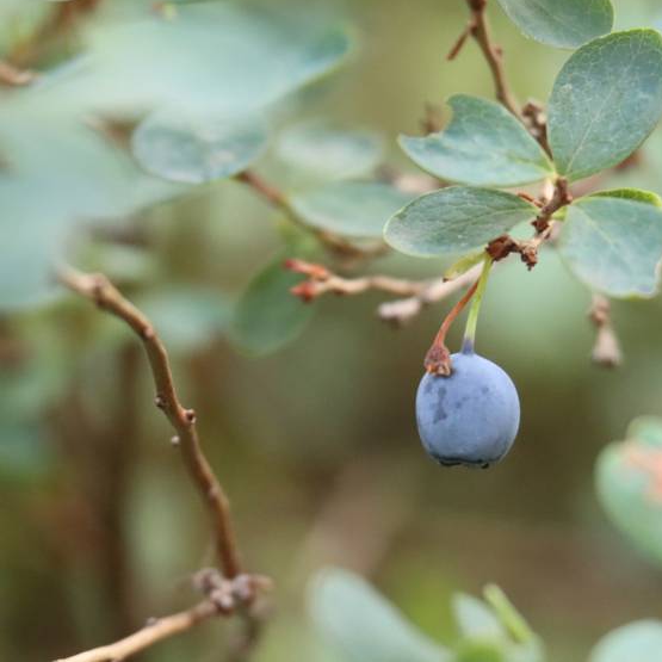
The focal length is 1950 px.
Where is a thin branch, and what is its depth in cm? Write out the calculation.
Location: (169, 408)
Opposite edges: (100, 274), (241, 573)
Size in pixels = sqrt((241 - 100)^2 + (573 - 274)^2) = 331 px
True size: about 2.5 cm
Distance = focal length * true size / size in pixels = 1950 * 2.5 / 331 = 14.7 cm
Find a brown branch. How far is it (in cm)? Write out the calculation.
Location: (383, 285)
Opposite edges: (292, 288), (471, 283)
Size in pixels = sqrt((471 - 292)^2 + (288 - 283)^2) = 179 px
True size: about 1.5 cm
Distance = focal length * true size / size in pixels = 1950 * 1.5 / 179 = 16.3 cm
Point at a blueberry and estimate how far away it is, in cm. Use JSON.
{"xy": [468, 412], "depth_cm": 14.4}
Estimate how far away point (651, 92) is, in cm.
14.0
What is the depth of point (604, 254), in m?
0.14
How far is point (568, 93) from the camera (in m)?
0.14
